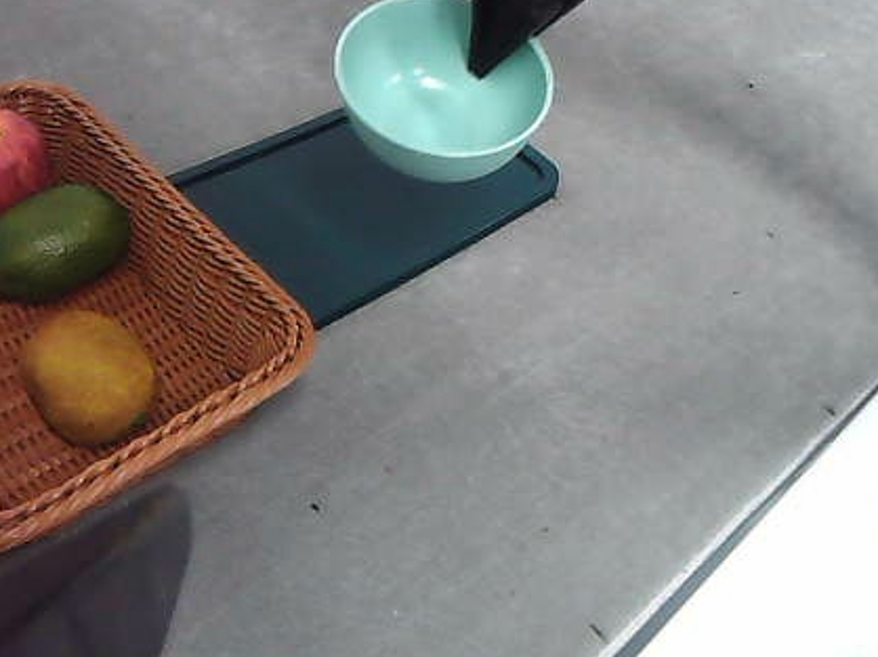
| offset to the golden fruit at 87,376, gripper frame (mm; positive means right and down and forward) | -226, 139, 316 |
